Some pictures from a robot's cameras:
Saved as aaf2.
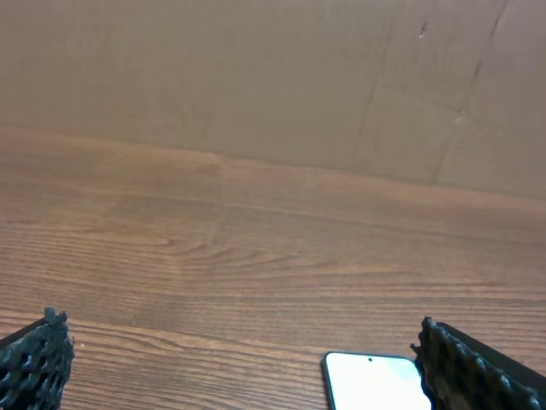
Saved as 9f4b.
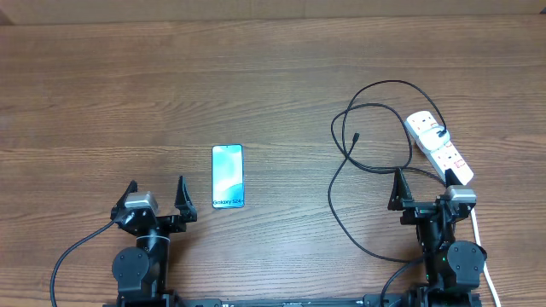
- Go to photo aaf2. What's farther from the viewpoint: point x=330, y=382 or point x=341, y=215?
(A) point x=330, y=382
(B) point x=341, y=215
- (B) point x=341, y=215
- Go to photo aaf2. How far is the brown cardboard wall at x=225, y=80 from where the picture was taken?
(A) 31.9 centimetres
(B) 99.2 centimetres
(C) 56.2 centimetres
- (C) 56.2 centimetres
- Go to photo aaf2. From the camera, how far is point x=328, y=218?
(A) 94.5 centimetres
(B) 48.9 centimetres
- (B) 48.9 centimetres
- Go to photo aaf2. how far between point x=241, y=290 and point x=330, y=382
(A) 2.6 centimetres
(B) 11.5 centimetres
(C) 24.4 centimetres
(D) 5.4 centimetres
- (B) 11.5 centimetres
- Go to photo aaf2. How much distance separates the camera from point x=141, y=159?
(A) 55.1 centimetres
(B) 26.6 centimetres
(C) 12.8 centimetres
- (A) 55.1 centimetres
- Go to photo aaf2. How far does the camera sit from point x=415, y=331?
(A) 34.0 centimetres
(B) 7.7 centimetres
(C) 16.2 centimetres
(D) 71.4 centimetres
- (A) 34.0 centimetres
